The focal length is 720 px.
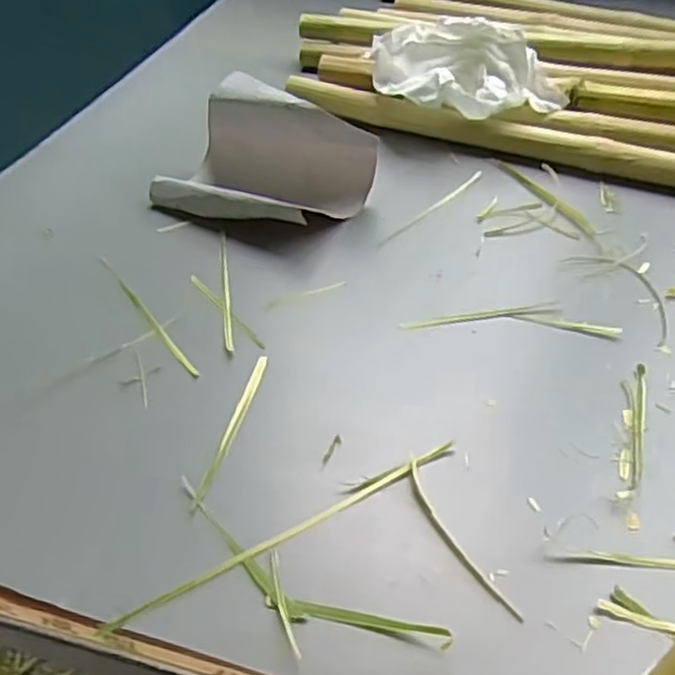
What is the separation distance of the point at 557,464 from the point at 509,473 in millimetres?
21

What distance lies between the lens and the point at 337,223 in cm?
42.9

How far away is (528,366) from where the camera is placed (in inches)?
13.45

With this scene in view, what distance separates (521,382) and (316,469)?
0.105 meters

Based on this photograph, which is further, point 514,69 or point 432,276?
point 514,69

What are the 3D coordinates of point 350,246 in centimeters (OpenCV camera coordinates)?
(0.8, -5.2, 41.5)

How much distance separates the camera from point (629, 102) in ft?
1.556

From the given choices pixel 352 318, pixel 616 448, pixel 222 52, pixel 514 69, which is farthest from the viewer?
pixel 222 52

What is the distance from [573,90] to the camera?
19.04 inches

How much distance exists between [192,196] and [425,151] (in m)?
0.158

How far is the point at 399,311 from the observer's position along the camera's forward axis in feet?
1.218

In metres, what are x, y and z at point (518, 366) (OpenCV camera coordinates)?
(0.086, 0.014, 0.341)

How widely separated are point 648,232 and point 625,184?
4.9cm

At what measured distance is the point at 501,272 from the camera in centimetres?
39.3

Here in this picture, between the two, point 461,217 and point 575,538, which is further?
point 461,217

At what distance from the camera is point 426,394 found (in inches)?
12.99

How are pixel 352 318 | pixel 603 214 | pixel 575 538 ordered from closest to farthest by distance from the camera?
pixel 575 538, pixel 352 318, pixel 603 214

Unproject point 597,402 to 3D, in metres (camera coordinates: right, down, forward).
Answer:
(0.117, 0.029, 0.324)

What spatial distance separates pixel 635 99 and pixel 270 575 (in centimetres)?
39.0

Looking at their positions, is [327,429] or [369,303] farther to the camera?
[369,303]

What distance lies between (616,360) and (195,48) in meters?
0.458

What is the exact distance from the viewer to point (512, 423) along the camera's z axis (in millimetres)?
317

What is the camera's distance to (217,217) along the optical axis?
0.426 meters
